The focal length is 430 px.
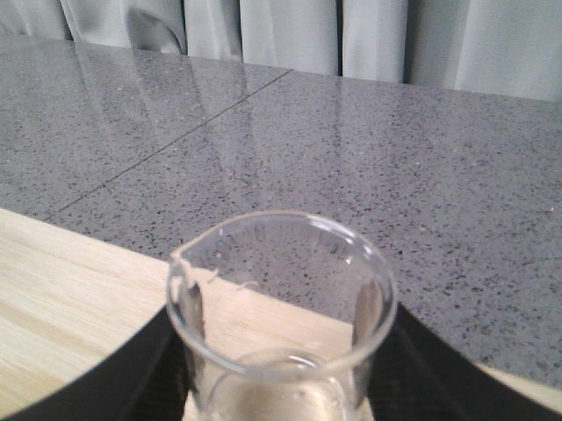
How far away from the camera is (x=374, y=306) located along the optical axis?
10.2cm

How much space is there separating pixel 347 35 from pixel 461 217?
26.2 cm

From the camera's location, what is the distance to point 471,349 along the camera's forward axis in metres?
0.166

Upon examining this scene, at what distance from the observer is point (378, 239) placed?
224mm

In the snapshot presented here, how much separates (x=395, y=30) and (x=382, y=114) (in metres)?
0.093

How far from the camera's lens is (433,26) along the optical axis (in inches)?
15.60

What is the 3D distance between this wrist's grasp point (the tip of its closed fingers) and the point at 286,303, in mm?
10

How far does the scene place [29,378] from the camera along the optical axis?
14.5 centimetres

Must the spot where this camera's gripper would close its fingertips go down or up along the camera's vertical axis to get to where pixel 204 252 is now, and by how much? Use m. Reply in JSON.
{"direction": "up", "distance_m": 0.019}

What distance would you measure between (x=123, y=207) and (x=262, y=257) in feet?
0.575

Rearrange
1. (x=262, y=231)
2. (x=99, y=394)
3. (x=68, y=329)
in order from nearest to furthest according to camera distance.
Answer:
1. (x=99, y=394)
2. (x=262, y=231)
3. (x=68, y=329)

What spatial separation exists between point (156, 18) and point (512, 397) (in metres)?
0.551

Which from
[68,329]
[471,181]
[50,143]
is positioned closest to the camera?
[68,329]

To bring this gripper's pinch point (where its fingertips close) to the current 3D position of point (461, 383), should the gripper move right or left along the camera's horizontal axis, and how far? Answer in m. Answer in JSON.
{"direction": "right", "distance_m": 0.029}

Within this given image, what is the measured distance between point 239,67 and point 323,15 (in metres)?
0.111

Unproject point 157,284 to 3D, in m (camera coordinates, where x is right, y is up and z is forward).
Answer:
(-0.052, -0.034, 0.178)

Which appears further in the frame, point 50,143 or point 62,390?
point 50,143

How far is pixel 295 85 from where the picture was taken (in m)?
0.430

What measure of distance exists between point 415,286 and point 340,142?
151mm

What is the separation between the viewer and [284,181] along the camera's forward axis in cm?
27.7

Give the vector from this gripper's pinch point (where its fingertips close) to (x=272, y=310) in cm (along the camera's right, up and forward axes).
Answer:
(-0.4, 0.0, 0.7)

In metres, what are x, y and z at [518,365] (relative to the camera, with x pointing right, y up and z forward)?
(0.086, -0.060, 0.159)

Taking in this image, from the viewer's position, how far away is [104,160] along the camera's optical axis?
0.314 m

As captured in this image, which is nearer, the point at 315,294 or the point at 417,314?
the point at 315,294

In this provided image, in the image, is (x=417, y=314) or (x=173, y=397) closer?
(x=173, y=397)

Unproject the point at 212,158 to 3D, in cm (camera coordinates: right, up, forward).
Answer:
(-5.2, 3.1, 31.0)

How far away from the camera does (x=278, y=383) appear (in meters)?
0.075
